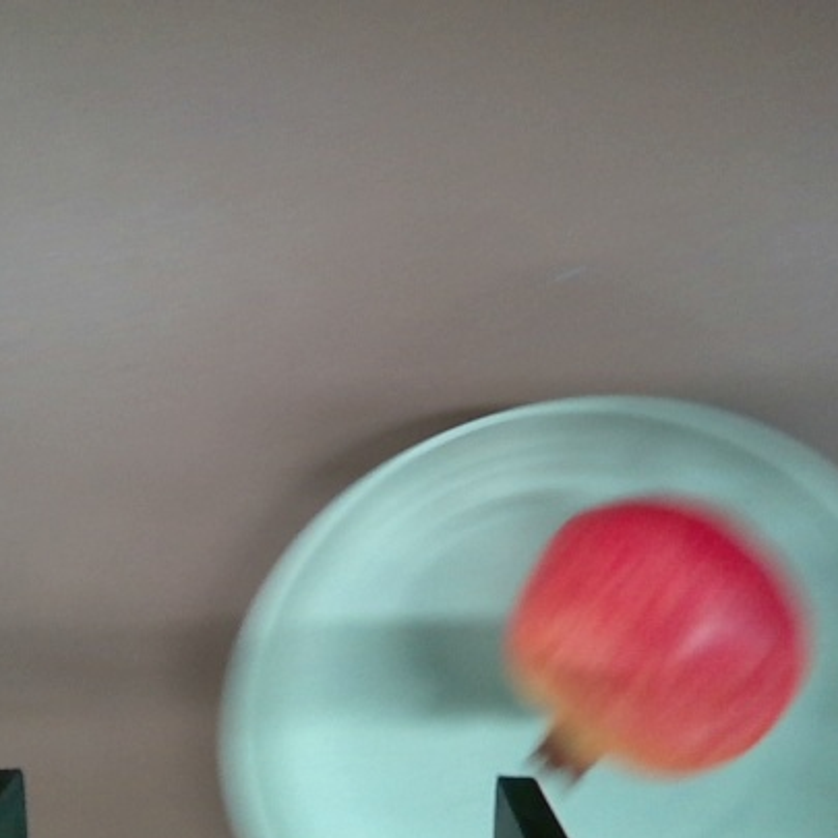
The Euclidean distance from the pomegranate seen at column 661, row 634 to the green plate seen at column 356, row 826 measures 13.9 cm.
The width of the pomegranate seen at column 661, row 634 is 7.9 cm.
The pomegranate seen at column 661, row 634 has a depth from the camera of 20.5 cm.
